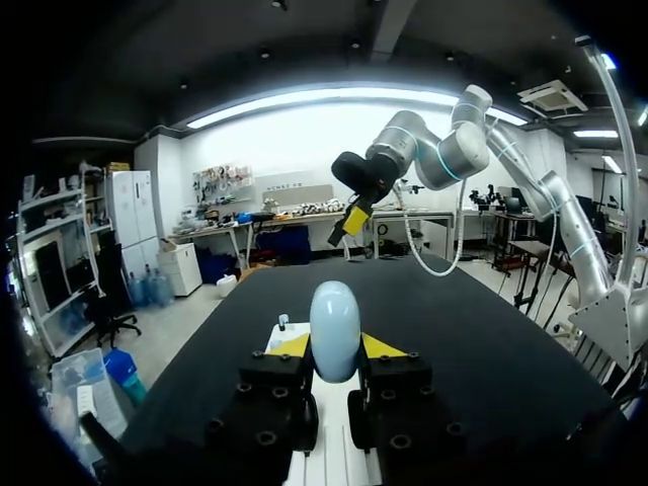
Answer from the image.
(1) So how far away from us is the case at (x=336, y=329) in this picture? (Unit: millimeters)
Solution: 88 mm
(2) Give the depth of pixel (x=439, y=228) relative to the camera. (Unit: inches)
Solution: 119.1 in
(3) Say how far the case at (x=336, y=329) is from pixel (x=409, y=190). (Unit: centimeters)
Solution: 280.3 cm
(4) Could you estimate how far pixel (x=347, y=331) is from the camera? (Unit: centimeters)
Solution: 8.9 cm
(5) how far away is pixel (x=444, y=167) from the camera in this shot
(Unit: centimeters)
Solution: 37.6 cm
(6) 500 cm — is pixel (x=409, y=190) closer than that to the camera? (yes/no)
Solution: yes
